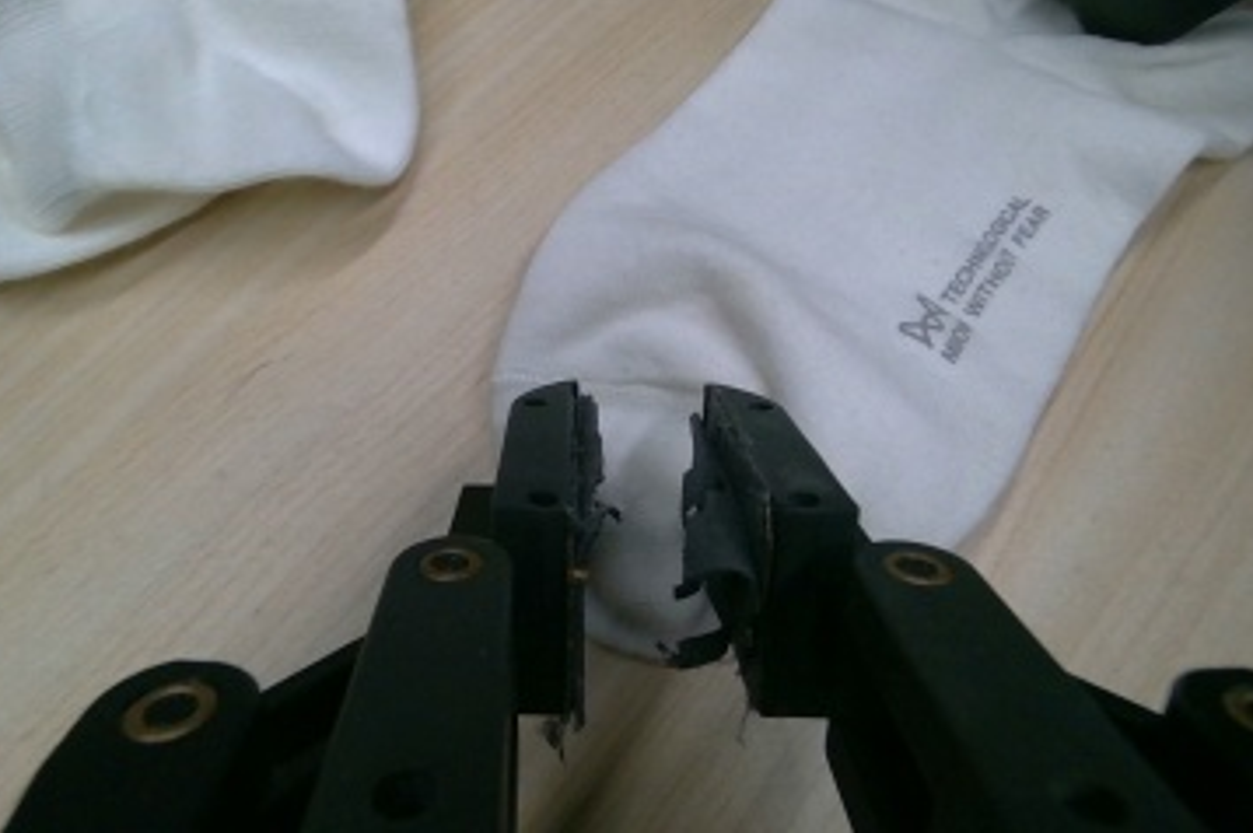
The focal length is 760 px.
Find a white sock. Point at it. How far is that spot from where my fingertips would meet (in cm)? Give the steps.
Where the fingertips would meet: pixel (642, 463), depth ≈ 11.4 cm
White sock: pixel (841, 246), depth ≈ 12.9 cm
Forward = object depth - fingertip depth = 12.9 - 11.4 = 1.5 cm
Right of the fingertips ≈ 3.5 cm
Down from the fingertips ≈ -3.6 cm
Straight-line distance = sqrt(forward^2 + right^2 + down^2) = sqrt(1.5^2 + 3.5^2 + (-3.6)^2) = 5.2 cm
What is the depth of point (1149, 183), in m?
0.14
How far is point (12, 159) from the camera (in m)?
0.12
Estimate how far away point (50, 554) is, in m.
0.11
